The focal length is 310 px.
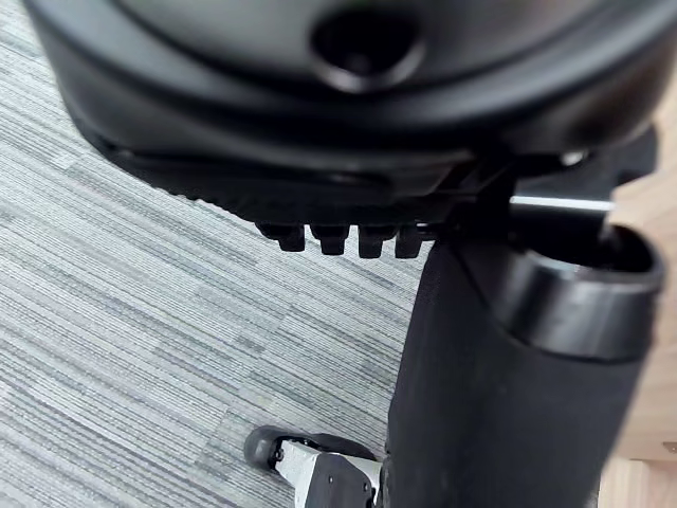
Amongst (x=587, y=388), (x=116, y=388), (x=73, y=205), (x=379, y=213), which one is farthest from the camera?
(x=73, y=205)

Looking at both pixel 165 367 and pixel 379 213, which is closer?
pixel 379 213

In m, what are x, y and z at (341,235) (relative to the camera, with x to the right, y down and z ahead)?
(-0.004, -0.014, 0.125)

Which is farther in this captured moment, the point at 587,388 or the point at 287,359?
the point at 287,359

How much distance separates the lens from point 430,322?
0.07 m

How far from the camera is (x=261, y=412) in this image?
47.6 cm

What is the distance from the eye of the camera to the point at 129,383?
45.5cm

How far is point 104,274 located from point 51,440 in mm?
240

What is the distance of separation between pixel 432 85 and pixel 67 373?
0.60 m

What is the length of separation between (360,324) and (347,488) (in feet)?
0.91

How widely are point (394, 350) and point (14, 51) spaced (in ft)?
3.39

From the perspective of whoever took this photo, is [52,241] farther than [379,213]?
Yes

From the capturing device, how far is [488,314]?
50 millimetres

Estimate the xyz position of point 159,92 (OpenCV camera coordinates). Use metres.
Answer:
(-0.027, -0.025, 0.043)

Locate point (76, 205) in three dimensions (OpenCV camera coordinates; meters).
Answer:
(-0.473, -0.114, 0.539)

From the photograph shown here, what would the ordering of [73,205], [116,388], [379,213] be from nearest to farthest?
1. [379,213]
2. [116,388]
3. [73,205]

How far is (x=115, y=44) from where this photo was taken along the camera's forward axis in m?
0.04

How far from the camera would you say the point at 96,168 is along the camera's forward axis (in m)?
0.57

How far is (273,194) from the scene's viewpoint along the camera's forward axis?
0.217ft

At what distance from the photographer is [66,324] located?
468 millimetres

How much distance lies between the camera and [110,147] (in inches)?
2.11

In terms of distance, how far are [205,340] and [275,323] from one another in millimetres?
108

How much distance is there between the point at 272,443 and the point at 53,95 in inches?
31.18
